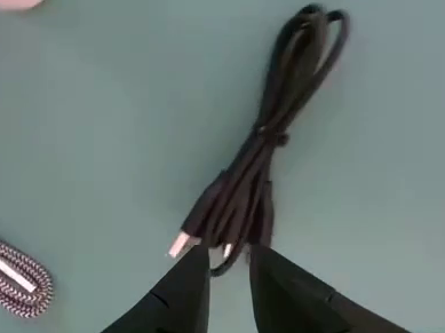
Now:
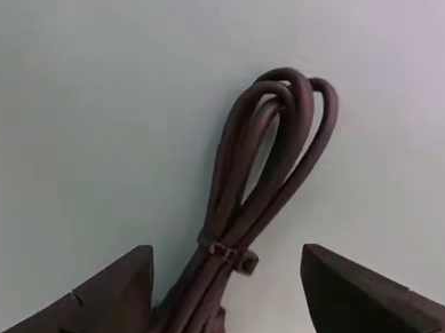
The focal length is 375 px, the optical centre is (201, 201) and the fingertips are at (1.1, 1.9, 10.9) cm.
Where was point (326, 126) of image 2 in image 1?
[342, 41]
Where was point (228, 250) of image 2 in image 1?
[269, 131]
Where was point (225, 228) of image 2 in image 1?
[269, 117]
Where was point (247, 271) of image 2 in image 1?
[283, 144]
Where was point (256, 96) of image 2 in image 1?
[294, 26]
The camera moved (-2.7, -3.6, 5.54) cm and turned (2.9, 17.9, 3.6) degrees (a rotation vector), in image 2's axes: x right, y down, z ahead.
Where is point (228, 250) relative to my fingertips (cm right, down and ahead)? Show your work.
Same point in image 1: (269, 131)
Lens distortion: small
Corrected for the turn = (269, 131) rotated by (-2.9, -17.9, -3.6) degrees = (147, 151)
Disparity in y = 151 − 250 = -99 px
Pixels from centre = 151 − 201 = -50 px
Depth = (focal length × move down − pixels from centre × move ahead) / disparity = (375 × (-3.6) − (-50) × 5.54) / (-99) = (-1350 − (-277)) / (-99) = -1073 / (-99) = 10.8 cm
Right of the camera = (x − centre x) × depth / focal length = (228 − 201) × 10.8 / 375 = 0.8 cm
Down from the camera = (y − centre y) × depth / focal length = (250 − 201) × 10.8 / 375 = 1.4 cm
Offset = (right, down, depth) − fingertips = (0.8, 1.4, 10.8) − (1.1, 1.9, 10.9) = (-0.3, -0.5, -0.1) cm
Between the fingers? yes
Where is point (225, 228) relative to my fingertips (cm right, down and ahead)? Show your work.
Same point in image 1: (269, 117)
Lens distortion: small
Corrected for the turn = (269, 117) rotated by (-2.9, -17.9, -3.6) degrees = (146, 137)
Disparity in y = 137 − 228 = -91 px
Pixels from centre = 137 − 201 = -64 px
Depth = (focal length × move down − pixels from centre × move ahead) / disparity = (375 × (-3.6) − (-64) × 5.54) / (-91) = (-1350 − (-354.56)) / (-91) = -995.44 / (-91) = 10.9 cm
Right of the camera = (x − centre x) × depth / focal length = (225 − 201) × 10.9 / 375 = 0.7 cm
Down from the camera = (y − centre y) × depth / focal length = (228 − 201) × 10.9 / 375 = 0.8 cm
Offset = (right, down, depth) − fingertips = (0.7, 0.8, 10.9) − (1.1, 1.9, 10.9) = (-0.4, -1.1, 0.0) cm
Between the fingers? maybe
